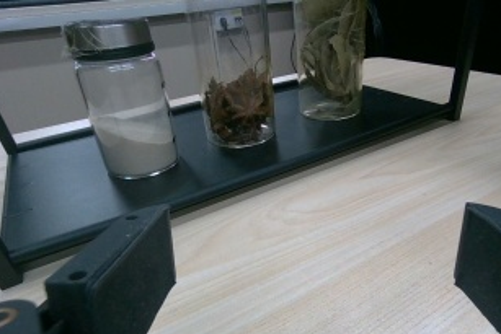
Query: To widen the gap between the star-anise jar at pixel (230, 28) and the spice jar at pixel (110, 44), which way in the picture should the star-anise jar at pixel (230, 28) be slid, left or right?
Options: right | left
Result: right
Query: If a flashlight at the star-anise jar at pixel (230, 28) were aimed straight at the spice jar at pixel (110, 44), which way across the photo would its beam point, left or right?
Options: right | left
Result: left
